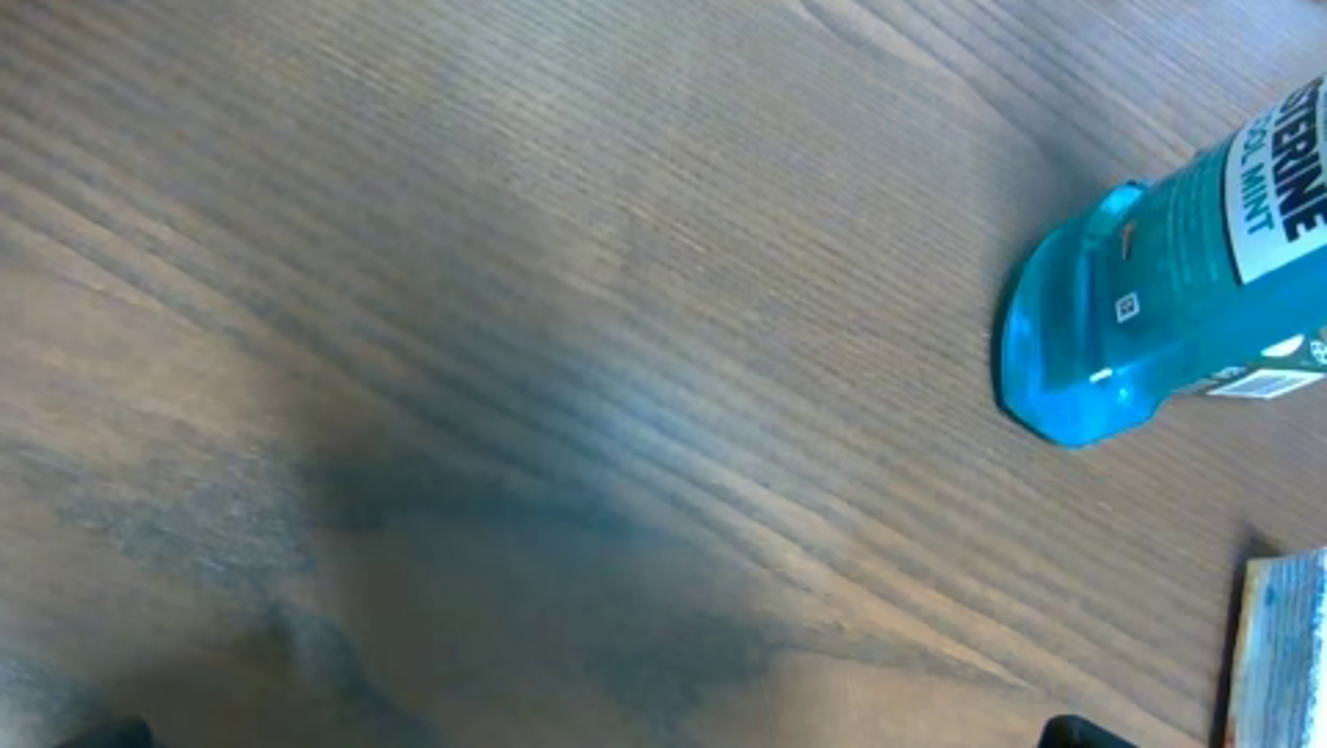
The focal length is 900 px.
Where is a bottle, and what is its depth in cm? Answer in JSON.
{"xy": [1218, 260], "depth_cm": 19.6}
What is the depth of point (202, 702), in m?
0.159
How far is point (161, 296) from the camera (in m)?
0.179
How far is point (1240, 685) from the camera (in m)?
0.241
